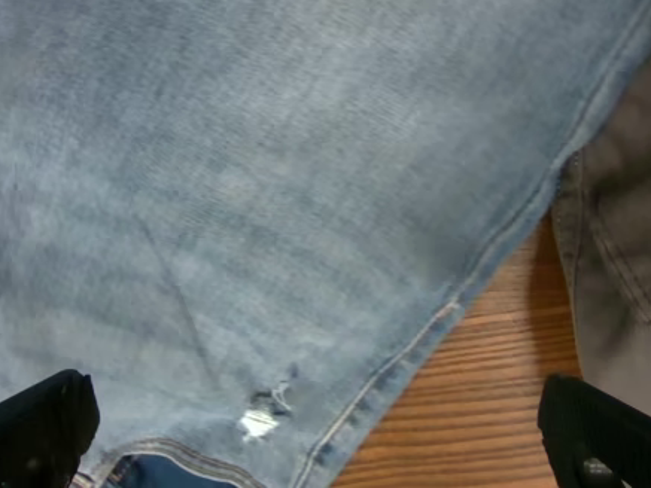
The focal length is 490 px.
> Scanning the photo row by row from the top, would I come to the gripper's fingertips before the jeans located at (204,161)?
No.
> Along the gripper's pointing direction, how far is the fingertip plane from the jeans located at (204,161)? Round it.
Around 13 cm forward.
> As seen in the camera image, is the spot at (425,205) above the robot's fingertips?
Yes.
